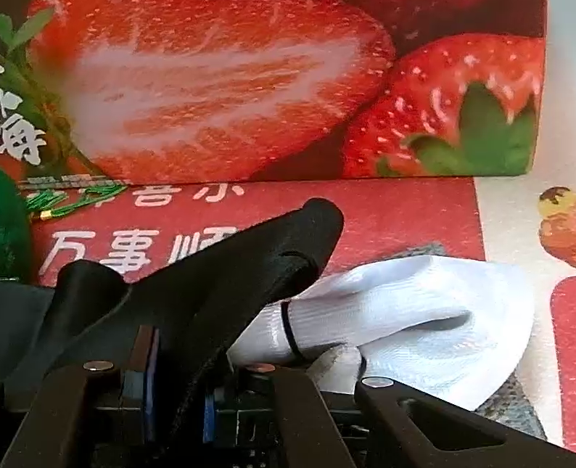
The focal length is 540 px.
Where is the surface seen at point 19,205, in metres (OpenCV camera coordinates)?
(-0.134, -0.014, 0.249)

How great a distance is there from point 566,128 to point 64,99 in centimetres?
24.9

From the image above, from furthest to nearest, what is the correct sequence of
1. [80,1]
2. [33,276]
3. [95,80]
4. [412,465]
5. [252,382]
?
[33,276], [95,80], [80,1], [252,382], [412,465]

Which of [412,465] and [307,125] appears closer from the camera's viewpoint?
[412,465]

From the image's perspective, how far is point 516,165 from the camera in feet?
0.753

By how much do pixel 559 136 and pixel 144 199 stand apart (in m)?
0.217

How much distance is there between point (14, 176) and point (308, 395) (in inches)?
10.36

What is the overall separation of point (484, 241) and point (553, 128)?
0.085 meters

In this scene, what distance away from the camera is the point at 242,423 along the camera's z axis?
0.307ft

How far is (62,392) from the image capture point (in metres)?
0.079

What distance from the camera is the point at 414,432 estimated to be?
0.076 metres

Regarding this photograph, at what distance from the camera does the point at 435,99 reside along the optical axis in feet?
0.690

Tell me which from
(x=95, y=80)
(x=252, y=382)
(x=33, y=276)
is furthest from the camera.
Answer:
(x=33, y=276)

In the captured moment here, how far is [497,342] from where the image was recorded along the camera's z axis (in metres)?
0.150

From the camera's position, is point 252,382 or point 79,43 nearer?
point 252,382

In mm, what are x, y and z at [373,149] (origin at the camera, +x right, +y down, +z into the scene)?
(38, -36, 236)

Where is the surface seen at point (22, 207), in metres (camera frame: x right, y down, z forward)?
(-0.133, -0.013, 0.251)

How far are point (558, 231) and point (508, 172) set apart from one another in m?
0.037

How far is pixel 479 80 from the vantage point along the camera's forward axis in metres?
0.199

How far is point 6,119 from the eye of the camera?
0.825 feet

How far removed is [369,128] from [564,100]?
0.412 feet

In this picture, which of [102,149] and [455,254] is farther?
[102,149]

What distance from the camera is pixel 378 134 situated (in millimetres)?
229
